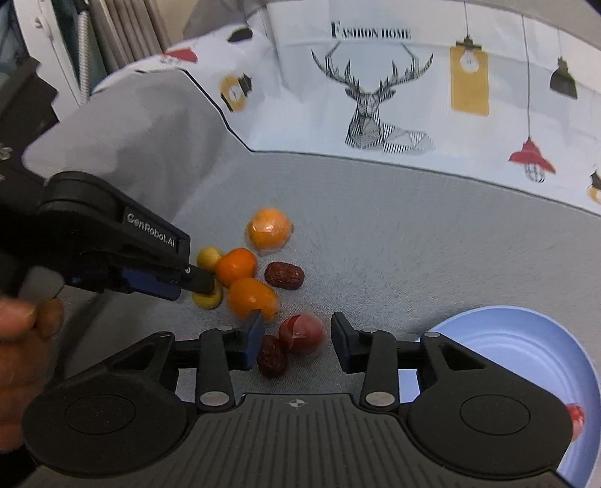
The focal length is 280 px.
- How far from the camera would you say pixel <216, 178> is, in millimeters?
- 360 millimeters
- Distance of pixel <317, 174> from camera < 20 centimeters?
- No
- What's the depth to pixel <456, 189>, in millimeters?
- 280 millimeters
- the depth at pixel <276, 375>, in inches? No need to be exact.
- 7 inches
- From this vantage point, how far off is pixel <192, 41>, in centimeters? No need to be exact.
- 37 centimeters
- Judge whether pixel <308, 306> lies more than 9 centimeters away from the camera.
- Yes
